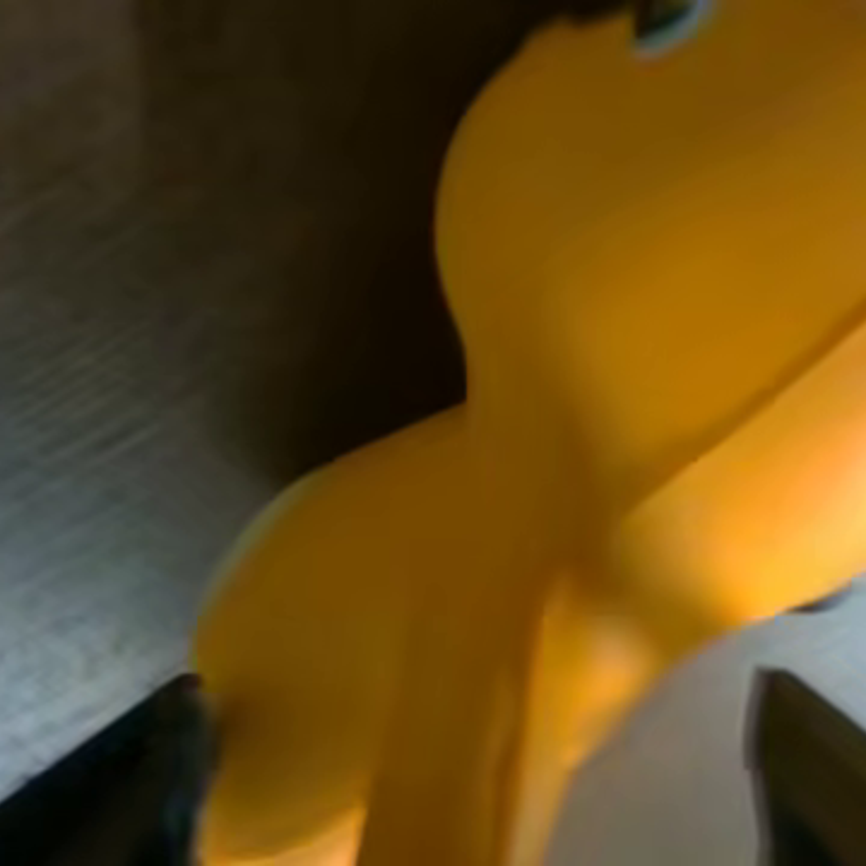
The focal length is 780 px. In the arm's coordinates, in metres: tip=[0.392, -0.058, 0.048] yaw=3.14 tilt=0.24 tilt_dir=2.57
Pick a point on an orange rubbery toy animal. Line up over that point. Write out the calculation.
Orange rubbery toy animal: pixel (751, 275)
Going straight down, the gripper lands at: (399, 463)
Offset right in the image: about 0.027 m
Offset up in the image: about 0.054 m
Image right, in the arm's axes = (cos(yaw), sin(yaw)) = (cos(3.14), sin(3.14)) = (-1.000, 0.002)
Image up, in the arm's axes = (-sin(yaw), cos(yaw)) = (-0.002, -1.000)
Move = offset right * image right + offset up * image up = 0.027 * (-1.000, 0.002) + 0.054 * (-0.002, -1.000) = (-0.027, -0.054) m
Goal = tip + move = (0.392, -0.058) + (-0.027, -0.054) = (0.365, -0.112) m
Length of the move = sqrt((-0.027)^2 + (-0.054)^2) = 0.060 m
Lined up already (within 0.02 m)? 0.060 >= 0.02, so no
